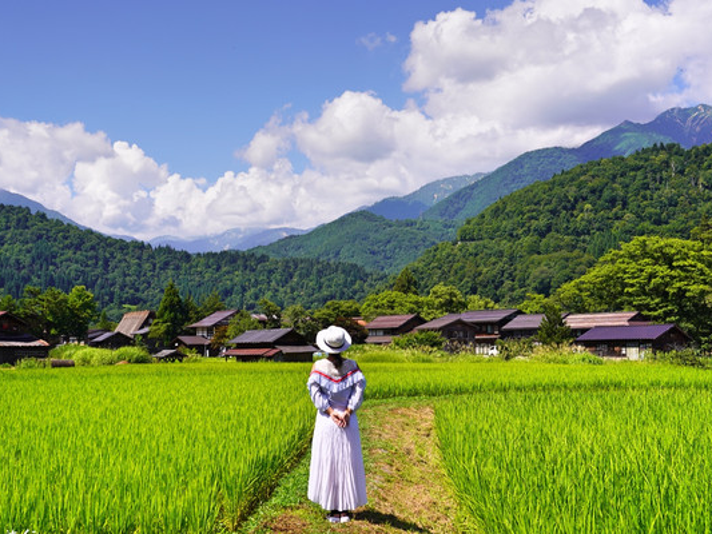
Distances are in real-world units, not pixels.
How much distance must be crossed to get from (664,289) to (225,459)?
6216cm

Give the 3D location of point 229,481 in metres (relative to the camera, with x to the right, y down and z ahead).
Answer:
(-1.39, 2.35, 5.86)

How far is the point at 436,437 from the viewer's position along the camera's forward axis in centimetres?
1194

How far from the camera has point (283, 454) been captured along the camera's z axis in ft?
26.5

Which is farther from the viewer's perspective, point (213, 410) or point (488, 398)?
point (488, 398)

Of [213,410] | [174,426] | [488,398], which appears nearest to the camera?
[174,426]

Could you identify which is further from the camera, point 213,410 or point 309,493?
point 213,410

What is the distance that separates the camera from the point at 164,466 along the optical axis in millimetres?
6164

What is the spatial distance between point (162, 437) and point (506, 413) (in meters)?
6.81

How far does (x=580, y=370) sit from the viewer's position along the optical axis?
79.0 feet

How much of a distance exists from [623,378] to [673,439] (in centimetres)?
1465

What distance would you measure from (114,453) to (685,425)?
9.40m

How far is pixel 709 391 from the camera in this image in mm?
16846

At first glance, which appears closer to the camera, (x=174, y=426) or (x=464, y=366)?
(x=174, y=426)

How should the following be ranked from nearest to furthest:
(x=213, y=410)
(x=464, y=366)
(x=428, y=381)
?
(x=213, y=410) → (x=428, y=381) → (x=464, y=366)

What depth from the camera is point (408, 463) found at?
976 centimetres

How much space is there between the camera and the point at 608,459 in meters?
6.83

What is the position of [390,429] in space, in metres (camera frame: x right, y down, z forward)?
(0.79, 3.73, 12.39)

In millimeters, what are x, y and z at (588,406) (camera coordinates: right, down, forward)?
(5231, 3151, 12247)

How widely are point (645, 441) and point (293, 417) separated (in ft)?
20.2

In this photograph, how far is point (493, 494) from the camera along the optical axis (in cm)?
542

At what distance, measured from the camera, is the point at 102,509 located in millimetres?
4652

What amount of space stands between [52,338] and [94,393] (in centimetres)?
5200
